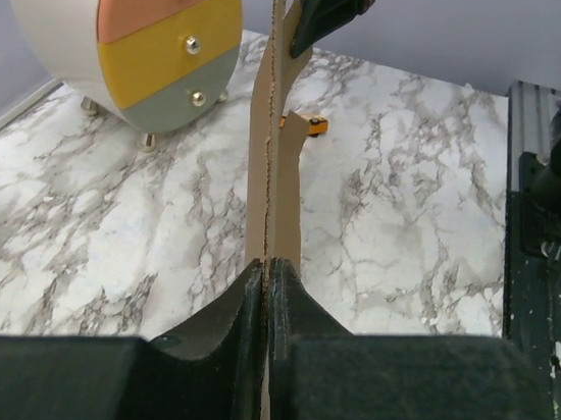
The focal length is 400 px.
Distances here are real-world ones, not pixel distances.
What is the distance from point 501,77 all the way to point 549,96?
0.291 feet

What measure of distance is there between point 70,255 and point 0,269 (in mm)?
72

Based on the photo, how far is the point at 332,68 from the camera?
0.734 metres

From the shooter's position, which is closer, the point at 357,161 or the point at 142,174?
the point at 142,174

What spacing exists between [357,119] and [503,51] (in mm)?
316

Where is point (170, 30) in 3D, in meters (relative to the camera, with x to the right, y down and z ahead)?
(-0.128, -0.210, 0.470)

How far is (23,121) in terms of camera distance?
1.949 feet

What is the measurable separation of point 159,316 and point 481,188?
460 millimetres

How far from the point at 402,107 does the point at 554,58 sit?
288 millimetres

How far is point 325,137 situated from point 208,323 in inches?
21.64

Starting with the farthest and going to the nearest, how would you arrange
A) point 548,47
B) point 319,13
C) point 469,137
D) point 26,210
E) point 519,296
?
1. point 548,47
2. point 469,137
3. point 26,210
4. point 519,296
5. point 319,13

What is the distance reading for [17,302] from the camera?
414mm

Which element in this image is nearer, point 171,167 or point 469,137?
point 171,167

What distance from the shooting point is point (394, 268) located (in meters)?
0.467

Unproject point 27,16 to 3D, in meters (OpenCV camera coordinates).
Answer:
(-0.297, -0.226, 0.474)

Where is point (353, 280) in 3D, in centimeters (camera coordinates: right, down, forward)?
(8.3, 8.1, 45.3)

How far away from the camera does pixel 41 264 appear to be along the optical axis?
0.444m

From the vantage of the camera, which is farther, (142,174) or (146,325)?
(142,174)

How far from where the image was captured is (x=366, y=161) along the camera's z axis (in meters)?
0.582

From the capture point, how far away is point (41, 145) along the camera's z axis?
0.564 metres

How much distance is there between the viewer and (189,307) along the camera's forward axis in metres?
0.422

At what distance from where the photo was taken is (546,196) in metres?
0.514

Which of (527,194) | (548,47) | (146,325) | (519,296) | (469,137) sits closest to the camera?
(146,325)
